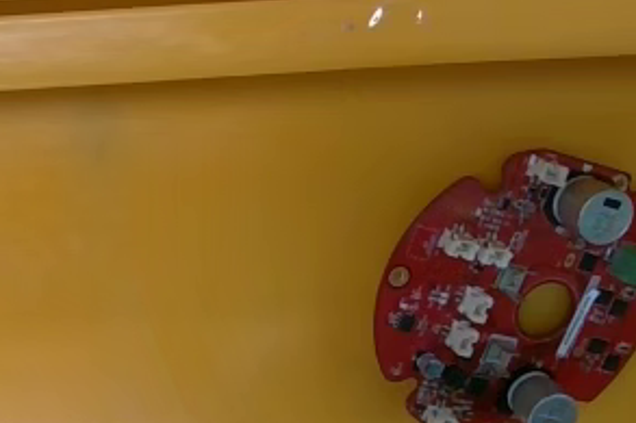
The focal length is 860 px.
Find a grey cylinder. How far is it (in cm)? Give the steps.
Pixel: (593, 211)
Edge pixels: (562, 189), (625, 231)
Span in pixels = √((625 - 562)² + (231 - 189)²) = 76 px
True span ≈ 2.0 cm
Depth = focal length · true span / span in pixels = 860 · 2.0 / 76 = 22.6 cm
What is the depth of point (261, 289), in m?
0.262
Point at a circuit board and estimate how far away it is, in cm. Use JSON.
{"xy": [452, 298], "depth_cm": 24.9}
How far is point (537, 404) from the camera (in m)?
0.252
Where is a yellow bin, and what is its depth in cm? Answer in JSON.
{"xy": [161, 283], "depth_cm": 26.1}
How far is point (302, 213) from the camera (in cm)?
25.4
